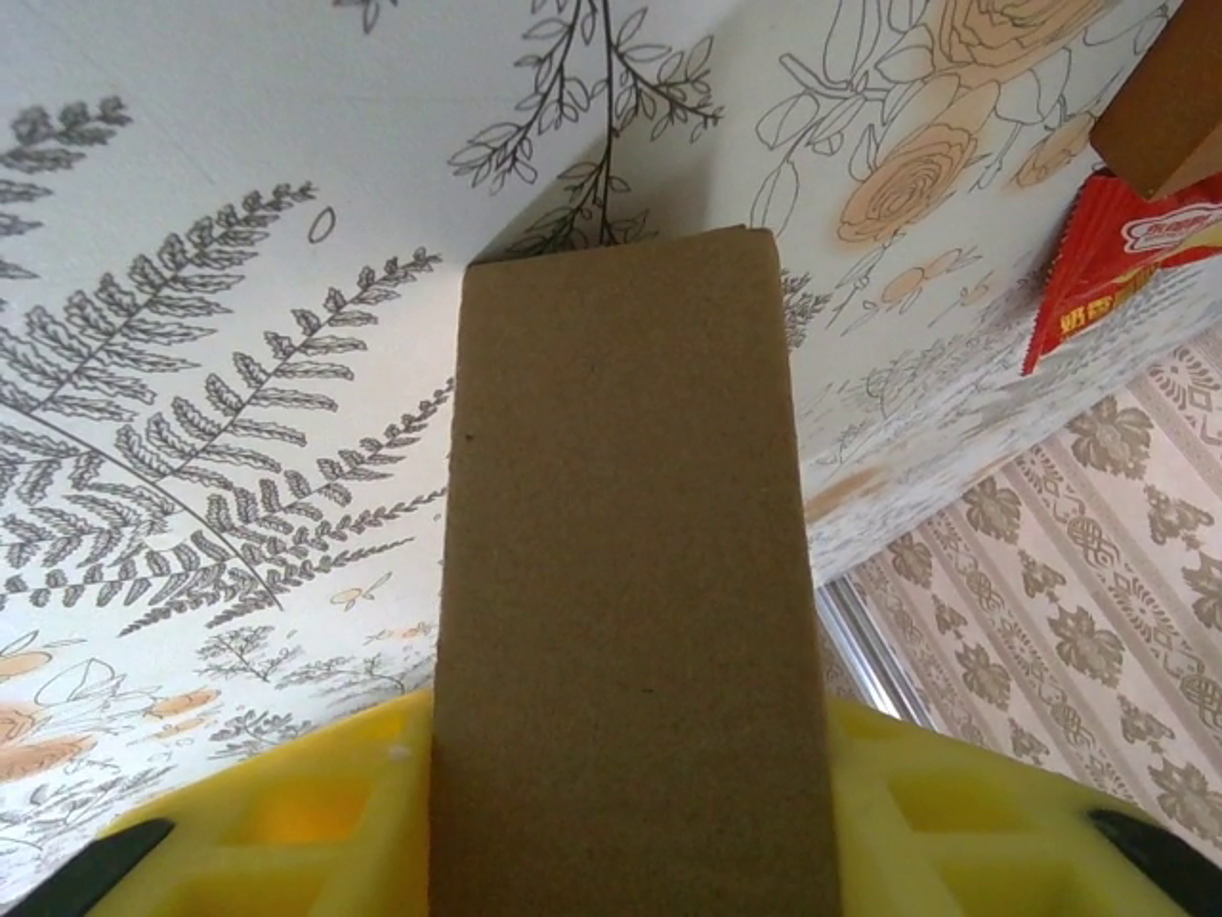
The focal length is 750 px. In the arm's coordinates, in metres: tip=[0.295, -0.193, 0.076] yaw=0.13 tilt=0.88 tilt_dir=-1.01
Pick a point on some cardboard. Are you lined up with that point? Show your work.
Cardboard: at (631, 753)
Going straight down, the gripper lands at: (444, 345)
Offset right in the image ≈ 0.000 m
Offset up in the image ≈ 0.022 m (measured in the arm's xy plane; from this camera angle, the point appears below the landing spot)
Image right, in the arm's axes = (cos(yaw), sin(yaw)) = (cos(0.13), sin(0.13)) = (0.992, 0.130)
Image up, in the arm's axes = (-sin(yaw), cos(yaw)) = (-0.130, 0.992)
Move = offset right · image right + offset up · image up = 0.000 · (0.992, 0.130) + 0.022 · (-0.130, 0.992) = (-0.003, 0.022) m
New position = tip + move = (0.295, -0.193) + (-0.003, 0.022) = (0.292, -0.171) m
Length of the move = √((-0.003)² + 0.022²) = 0.022 m
Lined up (within 0.02 m)? 0.022 ≥ 0.02, so no
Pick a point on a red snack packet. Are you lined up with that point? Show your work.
Red snack packet: at (1121, 237)
Going straight down, the gripper lands at: (444, 345)
Offset right in the image ≈ 0.156 m
Offset up in the image ≈ -0.051 m (measured in the arm's xy plane; from this camera angle, the point appears above the landing spot)
Image right, in the arm's axes = (cos(yaw), sin(yaw)) = (cos(0.13), sin(0.13)) = (0.992, 0.130)
Image up, in the arm's axes = (-sin(yaw), cos(yaw)) = (-0.130, 0.992)
Move = offset right · image right + offset up · image up = 0.156 · (0.992, 0.130) + (-0.051) · (-0.130, 0.992) = (0.161, -0.030) m
New position = tip + move = (0.295, -0.193) + (0.161, -0.030) = (0.456, -0.223) m
Length of the move = √(0.161² + (-0.030)²) = 0.164 m
Lined up (within 0.02 m)? 0.164 ≥ 0.02, so no
